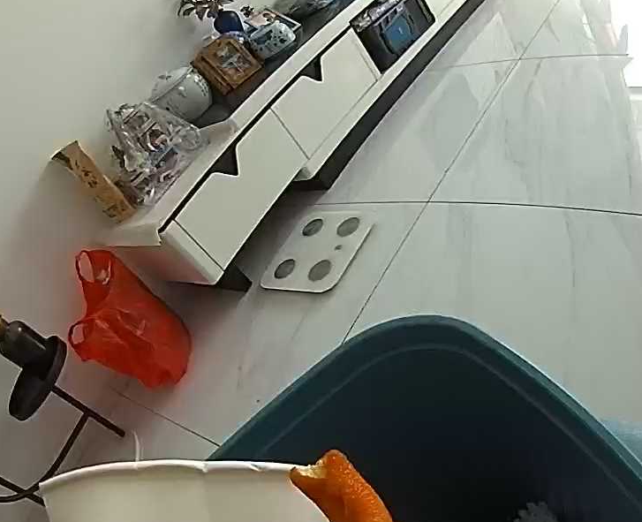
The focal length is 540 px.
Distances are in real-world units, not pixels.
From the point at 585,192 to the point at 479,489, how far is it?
3.568 ft

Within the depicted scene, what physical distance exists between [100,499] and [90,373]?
1.584 meters

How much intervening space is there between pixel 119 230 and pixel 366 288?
735 mm

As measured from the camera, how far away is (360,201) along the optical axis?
159.0 centimetres

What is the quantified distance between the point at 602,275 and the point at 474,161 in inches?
22.87

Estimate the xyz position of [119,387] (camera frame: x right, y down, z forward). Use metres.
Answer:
(-0.649, 0.372, 1.623)

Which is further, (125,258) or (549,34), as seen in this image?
(549,34)

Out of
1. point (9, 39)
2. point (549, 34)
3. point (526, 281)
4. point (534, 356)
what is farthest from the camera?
point (549, 34)

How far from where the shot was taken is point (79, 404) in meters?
1.444

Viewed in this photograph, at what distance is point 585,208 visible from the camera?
1124 millimetres

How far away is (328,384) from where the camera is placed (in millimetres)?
228

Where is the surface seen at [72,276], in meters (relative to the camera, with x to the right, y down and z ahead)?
(-0.751, 0.008, 1.538)

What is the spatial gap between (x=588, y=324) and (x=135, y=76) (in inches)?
59.17

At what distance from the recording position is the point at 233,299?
1.603 m

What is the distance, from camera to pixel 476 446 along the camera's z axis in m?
0.225

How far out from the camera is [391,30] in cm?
188.2

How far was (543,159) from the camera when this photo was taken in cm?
131.5

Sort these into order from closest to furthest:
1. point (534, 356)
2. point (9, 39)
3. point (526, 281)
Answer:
point (534, 356) < point (526, 281) < point (9, 39)

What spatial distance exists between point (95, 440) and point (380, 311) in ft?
3.259

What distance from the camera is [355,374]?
0.743 ft

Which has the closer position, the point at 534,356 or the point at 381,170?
the point at 534,356

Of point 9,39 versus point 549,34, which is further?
point 549,34

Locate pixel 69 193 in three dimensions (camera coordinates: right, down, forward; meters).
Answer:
(-0.755, -0.242, 1.526)
